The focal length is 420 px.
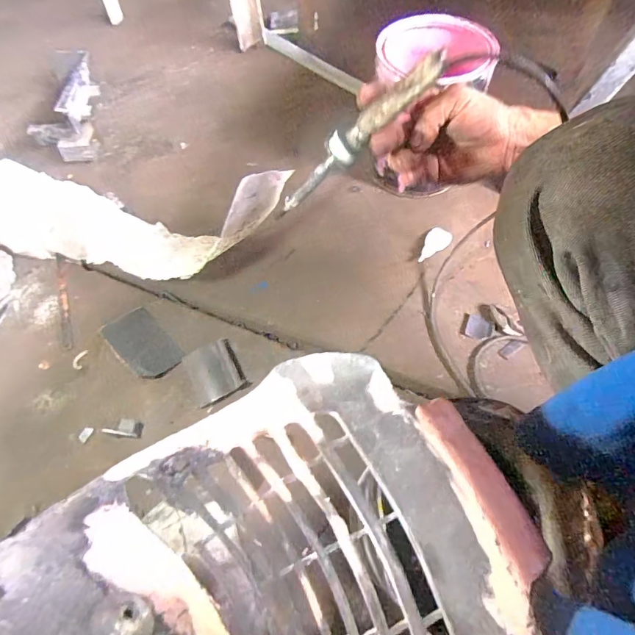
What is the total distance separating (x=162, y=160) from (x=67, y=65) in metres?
0.305

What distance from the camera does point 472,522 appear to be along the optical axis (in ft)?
0.720

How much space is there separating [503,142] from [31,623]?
602 mm

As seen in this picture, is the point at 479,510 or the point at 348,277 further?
the point at 348,277

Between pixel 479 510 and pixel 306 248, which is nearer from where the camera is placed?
pixel 479 510

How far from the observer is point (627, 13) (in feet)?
2.567

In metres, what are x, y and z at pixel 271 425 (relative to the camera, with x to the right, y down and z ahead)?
(-0.034, 0.081, 0.311)

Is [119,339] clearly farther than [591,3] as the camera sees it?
No

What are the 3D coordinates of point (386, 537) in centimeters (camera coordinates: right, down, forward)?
(4.3, 13.9, 26.3)

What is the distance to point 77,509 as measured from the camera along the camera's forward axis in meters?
0.343

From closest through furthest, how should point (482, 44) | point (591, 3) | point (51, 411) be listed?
point (51, 411) → point (482, 44) → point (591, 3)

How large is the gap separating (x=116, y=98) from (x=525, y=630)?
39.59 inches

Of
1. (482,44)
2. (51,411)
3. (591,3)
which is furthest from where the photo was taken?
(591,3)

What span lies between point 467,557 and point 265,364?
14.69 inches

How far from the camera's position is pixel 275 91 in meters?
0.829

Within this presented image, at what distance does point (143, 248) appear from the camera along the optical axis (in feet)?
2.044

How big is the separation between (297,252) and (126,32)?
0.751m

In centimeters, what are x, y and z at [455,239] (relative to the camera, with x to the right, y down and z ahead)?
(21.1, -12.0, 63.6)

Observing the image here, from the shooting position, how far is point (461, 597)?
0.222 meters

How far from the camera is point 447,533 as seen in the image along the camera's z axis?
231 mm

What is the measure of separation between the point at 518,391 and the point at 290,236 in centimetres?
39.8

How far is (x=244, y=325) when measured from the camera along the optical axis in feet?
1.973

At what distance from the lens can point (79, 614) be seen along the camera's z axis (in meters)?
0.390
